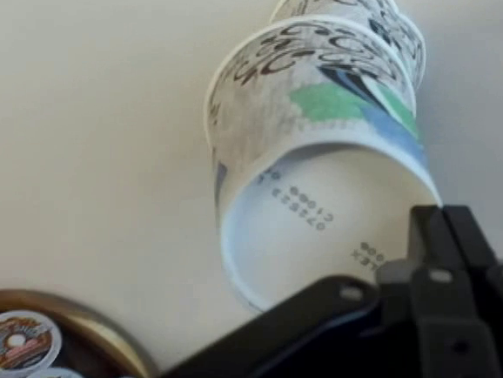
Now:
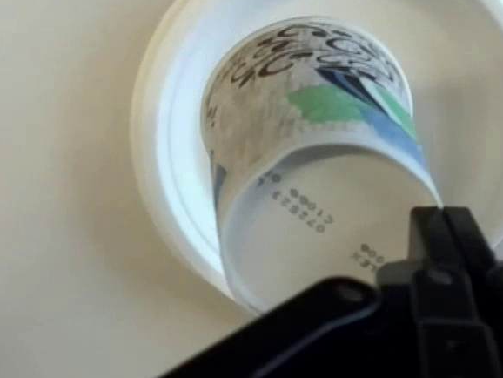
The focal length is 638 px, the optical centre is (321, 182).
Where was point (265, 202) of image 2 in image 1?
moved
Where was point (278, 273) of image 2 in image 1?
moved
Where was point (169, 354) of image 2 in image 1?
out of view
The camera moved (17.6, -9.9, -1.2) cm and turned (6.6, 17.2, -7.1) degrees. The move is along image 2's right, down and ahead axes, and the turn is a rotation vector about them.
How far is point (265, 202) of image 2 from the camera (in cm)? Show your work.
Same point in image 1: it moved, so can't triangulate
Estimated depth ≈ 17.4 cm
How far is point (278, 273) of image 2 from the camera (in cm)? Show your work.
Same point in image 1: it moved, so can't triangulate
Estimated depth ≈ 17.9 cm
